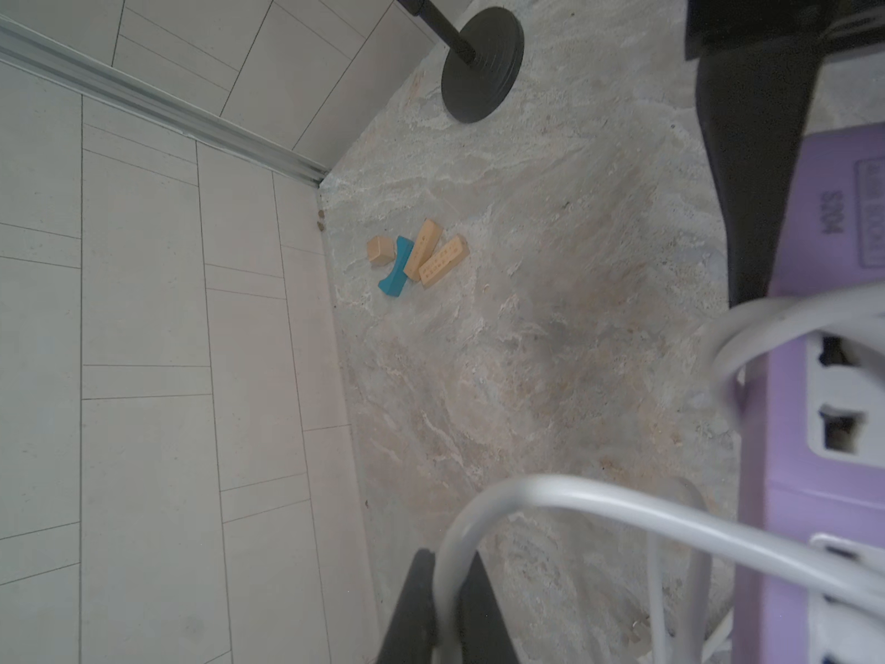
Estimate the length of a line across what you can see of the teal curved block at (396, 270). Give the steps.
Physical span: about 7.7 cm
Opposite edges: (387, 294), (409, 240)
Span in the image = sqrt((409 - 387)^2 + (294 - 240)^2) = 58 px
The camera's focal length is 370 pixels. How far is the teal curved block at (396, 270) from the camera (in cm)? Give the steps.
Distance from the camera = focal length * physical span / span in the image = 370 * 7.7 / 58 = 49.1 cm
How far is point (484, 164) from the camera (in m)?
0.45
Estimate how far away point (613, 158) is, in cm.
35.4
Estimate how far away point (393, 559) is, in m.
0.53
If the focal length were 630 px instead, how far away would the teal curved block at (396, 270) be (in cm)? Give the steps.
Distance from the camera = focal length * physical span / span in the image = 630 * 7.7 / 58 = 83.6 cm
